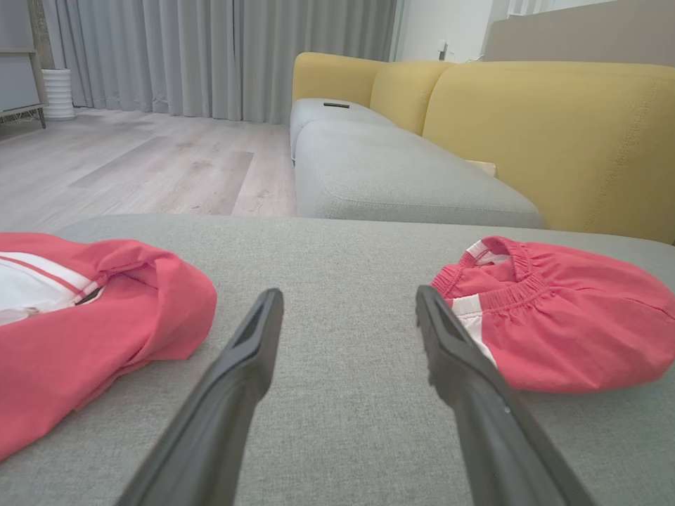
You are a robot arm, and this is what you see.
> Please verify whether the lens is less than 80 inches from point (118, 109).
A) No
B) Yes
A
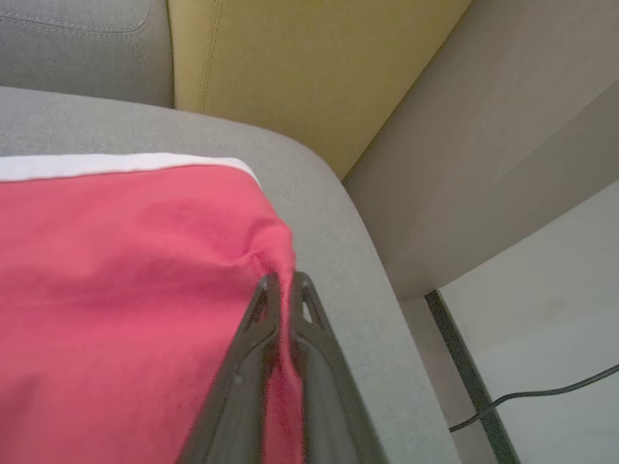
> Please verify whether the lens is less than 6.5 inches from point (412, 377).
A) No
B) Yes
A
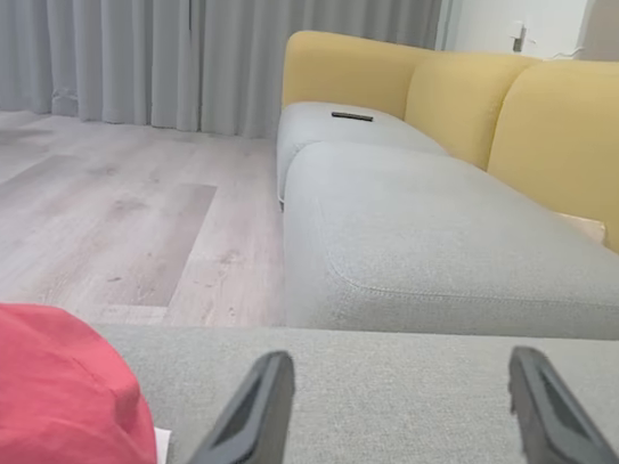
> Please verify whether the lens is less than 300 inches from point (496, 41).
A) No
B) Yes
B
